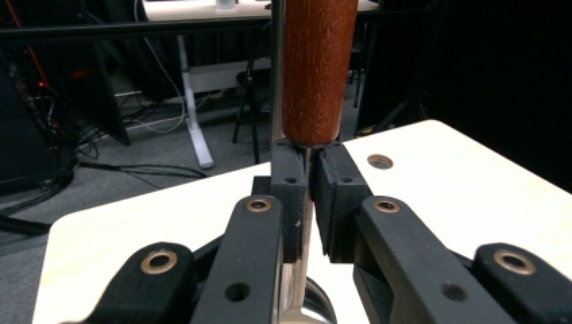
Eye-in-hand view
3D dist the surface at (379,235) to the wooden handle at (317,68): 50mm
closer one (the surface at (379,235), the wooden handle at (317,68)): The surface at (379,235)
range to the surface at (100,203): 1352mm
3D dist the surface at (100,203) to the surface at (489,74): 1820mm
the surface at (227,53) ↔ the surface at (510,77) distance: 1493mm
the surface at (510,77)/the surface at (227,53) closer to camera: The surface at (510,77)
